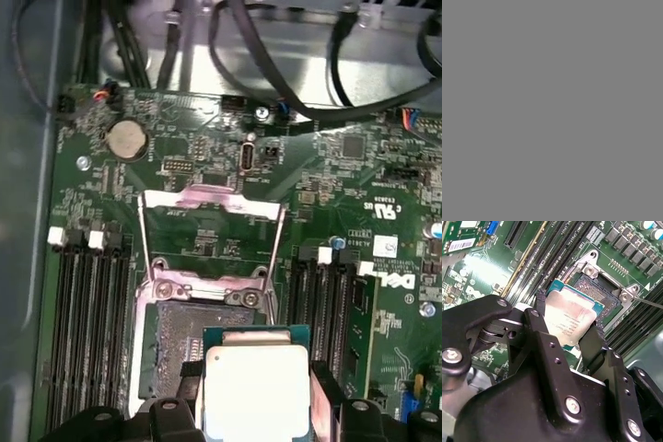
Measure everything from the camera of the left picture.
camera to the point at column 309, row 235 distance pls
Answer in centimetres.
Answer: Close to 20cm.
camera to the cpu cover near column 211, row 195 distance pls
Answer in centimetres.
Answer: Close to 20cm.
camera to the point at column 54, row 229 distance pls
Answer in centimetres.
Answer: Close to 18cm.
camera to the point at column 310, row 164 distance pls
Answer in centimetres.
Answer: Close to 20cm.
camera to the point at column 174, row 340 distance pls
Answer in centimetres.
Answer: Close to 20cm.
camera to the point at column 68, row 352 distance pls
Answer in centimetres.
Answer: Close to 20cm.
